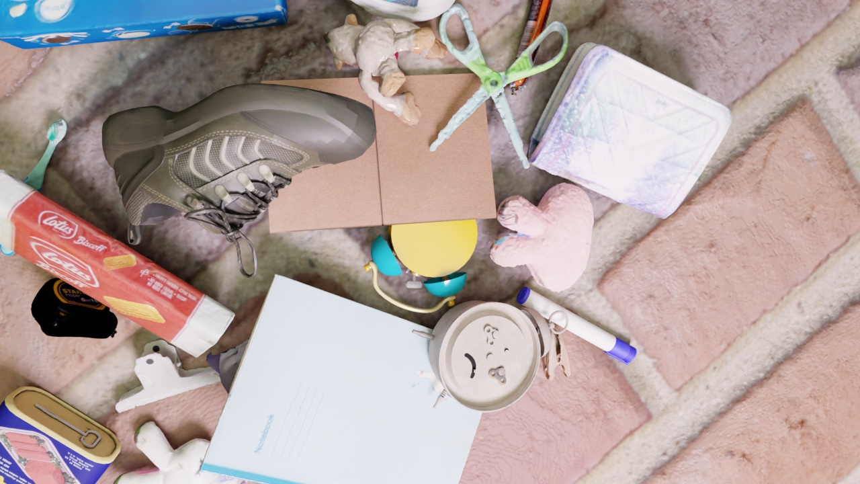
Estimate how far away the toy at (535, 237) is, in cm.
60.4
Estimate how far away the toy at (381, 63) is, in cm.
55.4
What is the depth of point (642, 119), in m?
0.567
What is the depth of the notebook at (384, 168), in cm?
57.8
